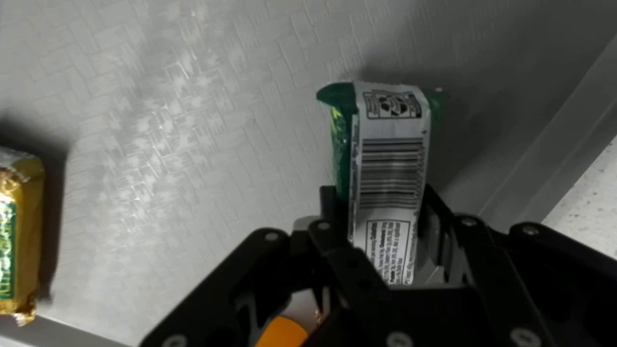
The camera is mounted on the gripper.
<question>Which is closer: the surface at (416, 81), the surface at (57, 226)?</question>
<answer>The surface at (416, 81).</answer>
<question>Along the viewing direction, how far away is the surface at (285, 30)?</question>
<answer>0.158 metres.</answer>
<question>Between the surface at (331, 95) and the surface at (285, 30), what's the distance?</question>
<answer>0.040 metres.</answer>
<question>Work out how far the surface at (446, 235) is from the camera's viewpoint.</question>
<answer>0.129 metres.</answer>
<question>Which is nearer in depth, the surface at (323, 328) or the surface at (524, 96)?</question>
<answer>The surface at (323, 328).</answer>
<question>What depth would a depth sensor at the camera report for the surface at (331, 95)?</question>
<answer>0.143 metres.</answer>
